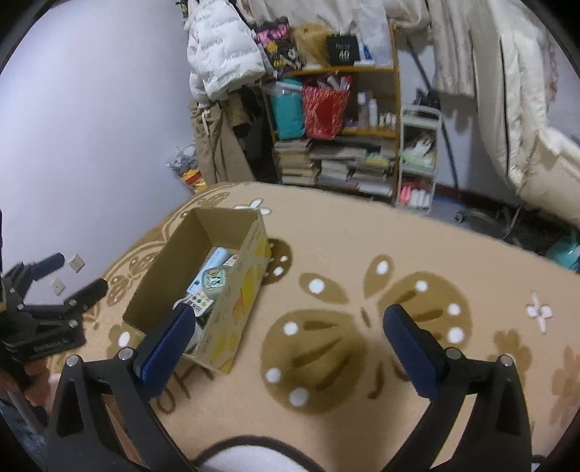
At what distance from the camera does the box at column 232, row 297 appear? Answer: 27.9 centimeters
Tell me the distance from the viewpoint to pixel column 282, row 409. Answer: 22.9 centimeters
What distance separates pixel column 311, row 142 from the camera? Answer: 114.5 centimeters
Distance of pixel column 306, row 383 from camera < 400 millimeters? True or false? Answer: true
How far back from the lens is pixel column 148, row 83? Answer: 89.8 centimeters
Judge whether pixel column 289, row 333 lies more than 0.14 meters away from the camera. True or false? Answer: true
